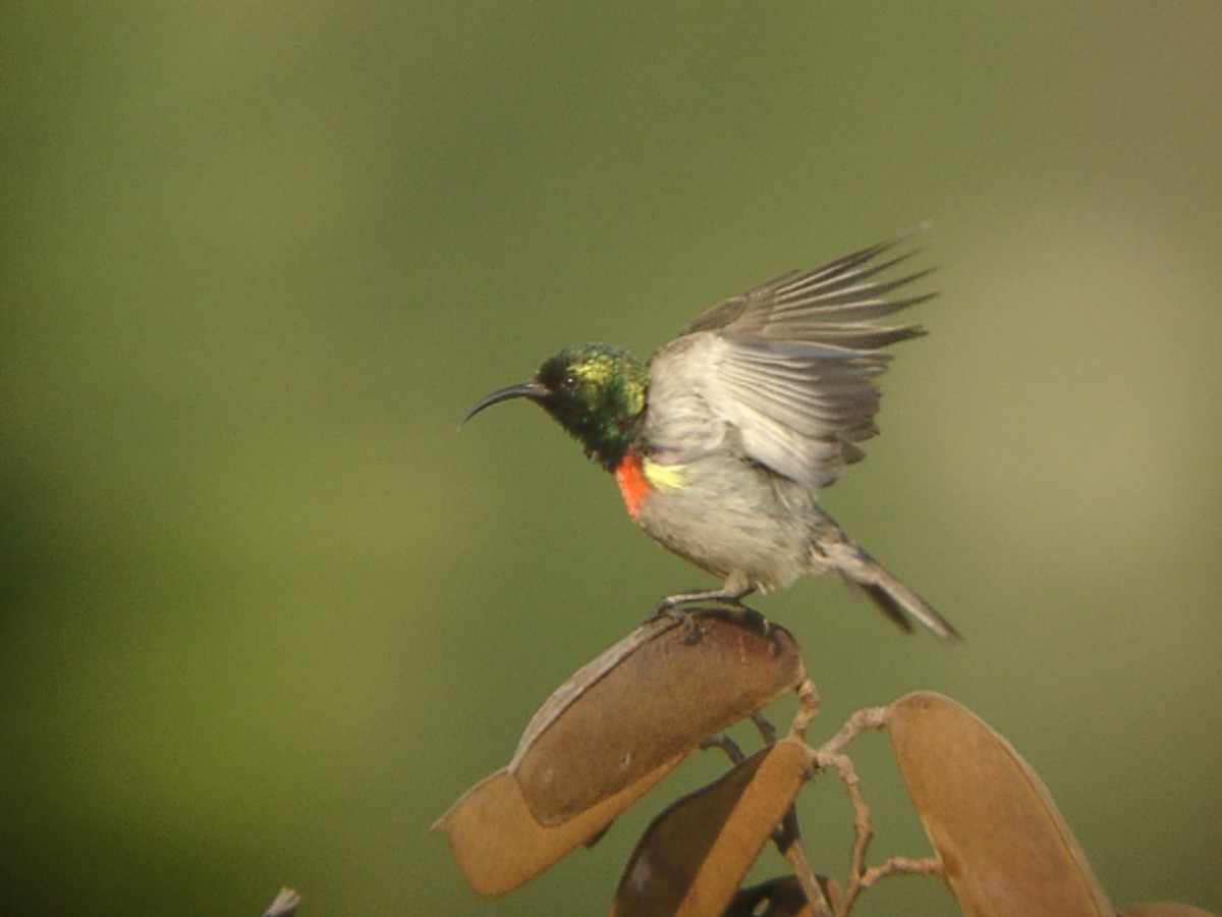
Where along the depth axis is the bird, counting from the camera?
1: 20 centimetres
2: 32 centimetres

2

